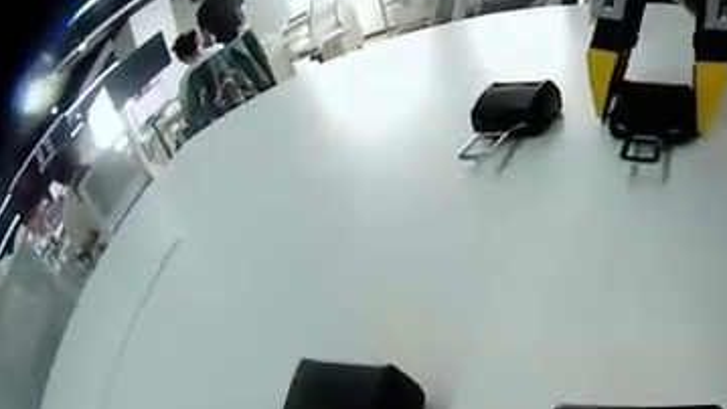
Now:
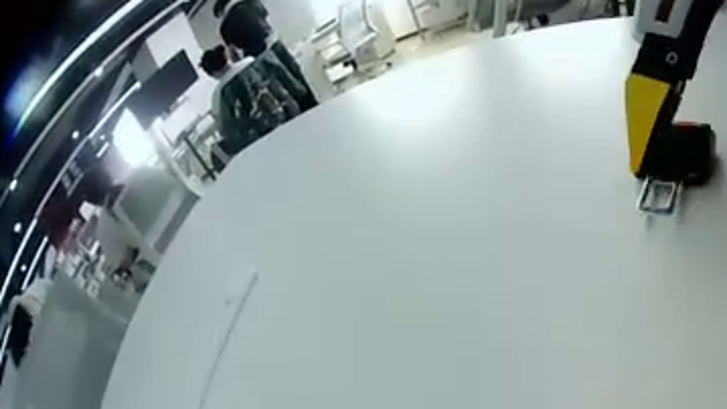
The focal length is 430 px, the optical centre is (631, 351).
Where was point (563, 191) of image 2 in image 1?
[415, 144]
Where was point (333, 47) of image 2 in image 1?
[302, 40]
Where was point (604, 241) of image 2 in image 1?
[431, 182]
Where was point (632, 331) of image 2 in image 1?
[427, 254]
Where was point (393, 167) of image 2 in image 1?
[296, 136]
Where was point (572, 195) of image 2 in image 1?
[420, 146]
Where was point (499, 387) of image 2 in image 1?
[309, 308]
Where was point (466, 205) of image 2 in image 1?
[337, 162]
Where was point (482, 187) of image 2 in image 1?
[354, 146]
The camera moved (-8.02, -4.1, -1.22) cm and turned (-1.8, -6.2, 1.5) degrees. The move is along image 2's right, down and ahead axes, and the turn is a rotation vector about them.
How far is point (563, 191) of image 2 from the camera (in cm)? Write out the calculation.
In image 1: (415, 144)
Lens distortion: too large to triangulate
Depth ~ 26.4 cm
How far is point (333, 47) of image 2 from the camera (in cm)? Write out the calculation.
In image 1: (302, 40)
Lens distortion: too large to triangulate
Depth ~ 245.0 cm
